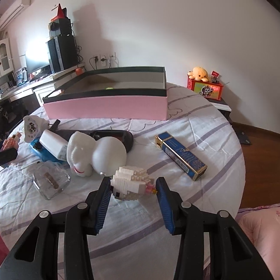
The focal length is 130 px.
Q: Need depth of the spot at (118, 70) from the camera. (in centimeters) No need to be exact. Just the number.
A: 40
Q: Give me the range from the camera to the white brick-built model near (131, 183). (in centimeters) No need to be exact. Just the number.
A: 10
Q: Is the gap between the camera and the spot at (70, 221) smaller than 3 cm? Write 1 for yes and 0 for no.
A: 0
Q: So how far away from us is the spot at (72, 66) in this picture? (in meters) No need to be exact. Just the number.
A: 1.06
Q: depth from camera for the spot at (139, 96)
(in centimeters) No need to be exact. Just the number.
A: 22
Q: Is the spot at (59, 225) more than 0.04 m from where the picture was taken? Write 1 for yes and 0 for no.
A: 1
